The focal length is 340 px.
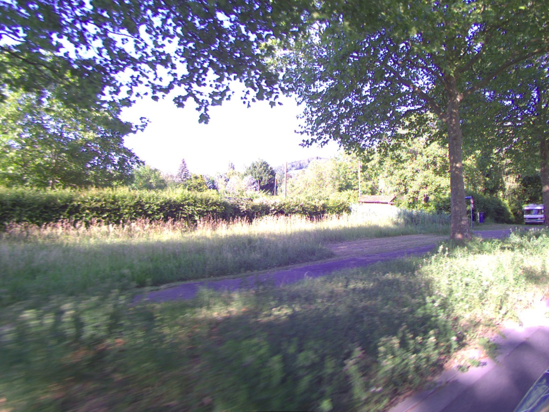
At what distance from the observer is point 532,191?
167 ft

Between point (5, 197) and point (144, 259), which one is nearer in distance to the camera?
point (144, 259)

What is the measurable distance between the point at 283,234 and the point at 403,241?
870 cm

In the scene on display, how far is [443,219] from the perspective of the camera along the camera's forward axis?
30329mm

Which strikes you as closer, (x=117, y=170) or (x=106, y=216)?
(x=106, y=216)

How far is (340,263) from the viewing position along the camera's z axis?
45.4 ft

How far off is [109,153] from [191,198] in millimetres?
5845

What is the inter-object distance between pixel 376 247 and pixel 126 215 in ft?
44.1

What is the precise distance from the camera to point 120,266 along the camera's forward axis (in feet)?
38.2

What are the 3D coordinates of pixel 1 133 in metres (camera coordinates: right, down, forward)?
(-12.97, -3.32, 16.47)

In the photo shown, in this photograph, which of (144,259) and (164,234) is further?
(164,234)

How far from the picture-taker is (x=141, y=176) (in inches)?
1763

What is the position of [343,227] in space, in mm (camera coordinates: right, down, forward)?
(5239, 1583, 25470)

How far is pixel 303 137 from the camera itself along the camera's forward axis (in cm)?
1422

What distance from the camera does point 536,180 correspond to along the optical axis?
51.3 metres

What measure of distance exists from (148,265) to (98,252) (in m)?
2.47

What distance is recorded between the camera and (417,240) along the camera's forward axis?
74.2ft

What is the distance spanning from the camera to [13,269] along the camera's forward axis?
34.1 feet

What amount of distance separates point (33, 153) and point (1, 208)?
14.3 feet

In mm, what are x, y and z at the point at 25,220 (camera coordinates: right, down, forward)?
(-10683, 622, 14927)

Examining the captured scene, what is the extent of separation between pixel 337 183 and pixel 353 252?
196 feet

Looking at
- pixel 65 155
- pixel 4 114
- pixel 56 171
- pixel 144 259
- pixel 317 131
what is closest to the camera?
pixel 144 259

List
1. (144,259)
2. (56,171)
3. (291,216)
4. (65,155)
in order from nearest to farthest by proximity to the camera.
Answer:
(144,259) → (65,155) → (56,171) → (291,216)
